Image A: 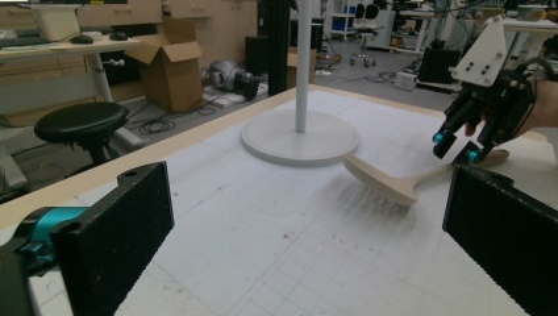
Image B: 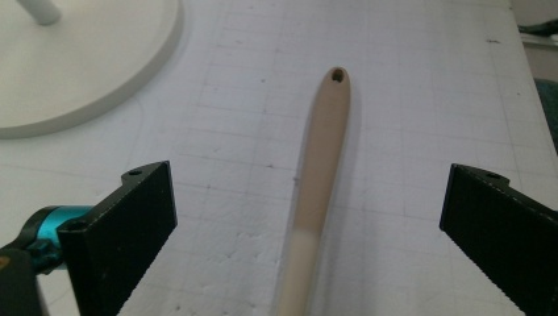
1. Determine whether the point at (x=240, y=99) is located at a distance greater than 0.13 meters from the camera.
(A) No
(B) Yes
B
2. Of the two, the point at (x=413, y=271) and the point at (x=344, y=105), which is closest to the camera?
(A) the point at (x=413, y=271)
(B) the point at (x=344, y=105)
A
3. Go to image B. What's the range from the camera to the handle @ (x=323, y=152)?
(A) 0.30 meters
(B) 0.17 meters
B
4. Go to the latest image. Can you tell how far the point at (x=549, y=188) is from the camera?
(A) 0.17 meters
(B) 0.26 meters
A
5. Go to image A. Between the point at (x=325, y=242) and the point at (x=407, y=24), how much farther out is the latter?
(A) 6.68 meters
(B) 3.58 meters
B
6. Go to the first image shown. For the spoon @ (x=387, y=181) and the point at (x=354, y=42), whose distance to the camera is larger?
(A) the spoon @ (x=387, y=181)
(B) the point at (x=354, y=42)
B
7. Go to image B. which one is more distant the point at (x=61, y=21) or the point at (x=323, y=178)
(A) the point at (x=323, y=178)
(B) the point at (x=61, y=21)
B
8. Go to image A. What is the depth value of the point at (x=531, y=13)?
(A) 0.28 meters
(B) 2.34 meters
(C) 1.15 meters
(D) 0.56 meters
B
